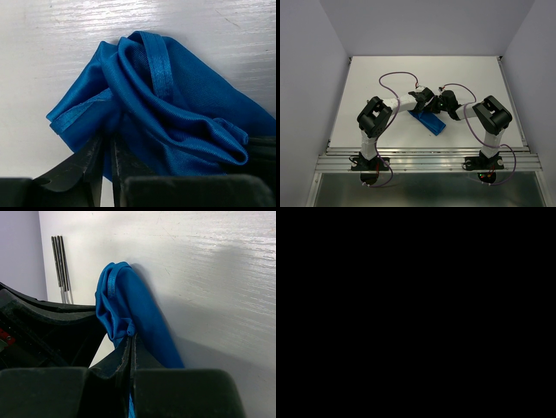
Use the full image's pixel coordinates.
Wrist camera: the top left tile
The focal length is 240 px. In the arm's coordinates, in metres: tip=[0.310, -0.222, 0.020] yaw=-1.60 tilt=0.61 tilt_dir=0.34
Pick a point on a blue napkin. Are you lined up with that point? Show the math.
Blue napkin: at (187, 102)
Where the gripper would land if it went straight down: (107, 137)
Gap right in the picture ≈ 0.045 m
Gap up in the picture ≈ 0.029 m
Picture right, in the arm's axes = (cos(yaw), sin(yaw)) = (cos(-1.60), sin(-1.60)) = (-0.029, -1.000)
Picture up, in the arm's axes = (-sin(yaw), cos(yaw)) = (1.000, -0.029)
Move = gap right × picture right + gap up × picture up = 0.045 × (-0.029, -1.000) + 0.029 × (1.000, -0.029) = (0.028, -0.046) m
Target = tip + move = (0.310, -0.222) + (0.028, -0.046) = (0.338, -0.268) m
Distance to move = √(0.028² + (-0.046)²) = 0.054 m
Lined up (within 0.02 m)? 0.054 ≥ 0.02, so no
